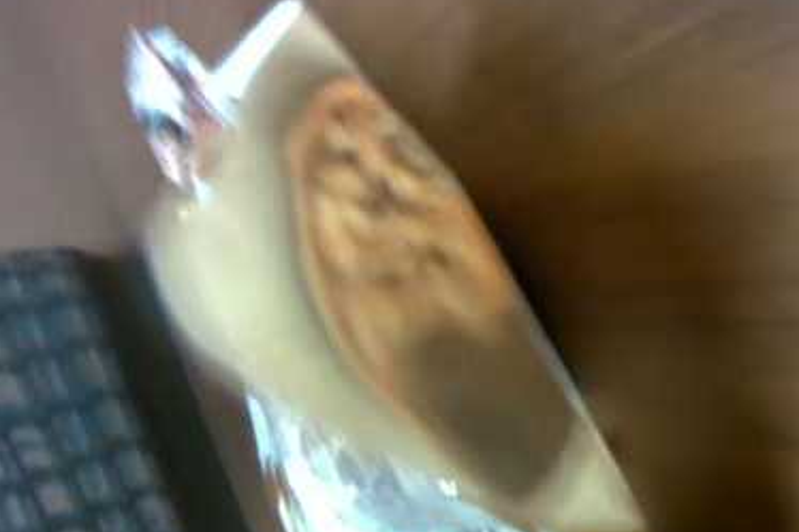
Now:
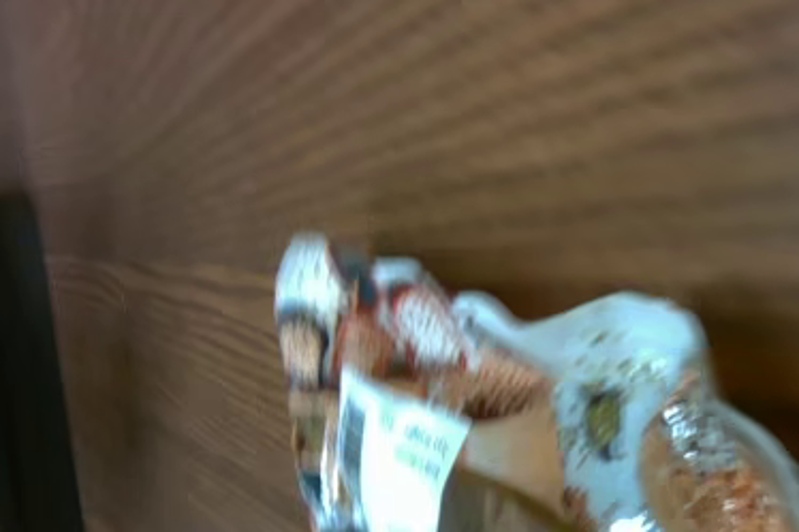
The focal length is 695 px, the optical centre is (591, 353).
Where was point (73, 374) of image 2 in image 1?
[203, 397]
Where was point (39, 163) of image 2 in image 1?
[134, 217]
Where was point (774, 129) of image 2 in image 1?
out of view
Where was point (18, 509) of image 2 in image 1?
[195, 522]
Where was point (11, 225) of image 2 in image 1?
[134, 279]
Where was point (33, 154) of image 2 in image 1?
[129, 211]
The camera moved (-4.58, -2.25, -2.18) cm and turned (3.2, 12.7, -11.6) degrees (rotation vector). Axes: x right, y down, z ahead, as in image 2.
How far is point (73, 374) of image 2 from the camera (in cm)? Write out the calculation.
Same point in image 1: (203, 397)
Lens distortion: small
Corrected for the turn = (203, 397) rotated by (-3.2, -12.7, 11.6) degrees = (-38, 337)
Shift in x = -38 - 73 = -111 px
Pixels from centre = -38 - 591 = -629 px
Depth = (focal length * move right - pixels from centre * move ahead) / shift = (695 * (-4.58) - (-629) * (-2.18)) / (-111) = (-3183.1 - 1371.22) / (-111) = -4554.32 / (-111) = 41.0 cm
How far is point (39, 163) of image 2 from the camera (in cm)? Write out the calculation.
Same point in image 1: (134, 217)
Lens distortion: too large to triangulate
Depth by eye: about 40.9 cm
